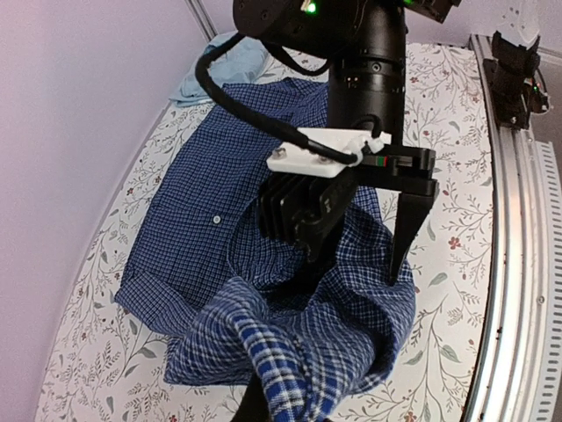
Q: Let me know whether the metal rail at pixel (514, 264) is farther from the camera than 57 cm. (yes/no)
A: No.
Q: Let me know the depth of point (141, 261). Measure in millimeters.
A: Approximately 488 mm.
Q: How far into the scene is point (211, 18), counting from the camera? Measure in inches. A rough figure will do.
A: Roughly 30 in.
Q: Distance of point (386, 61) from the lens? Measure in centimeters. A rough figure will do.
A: That's 17 cm.
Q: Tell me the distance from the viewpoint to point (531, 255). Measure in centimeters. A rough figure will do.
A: 31 cm.
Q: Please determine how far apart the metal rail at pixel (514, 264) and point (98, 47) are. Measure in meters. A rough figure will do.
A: About 0.83 m apart.
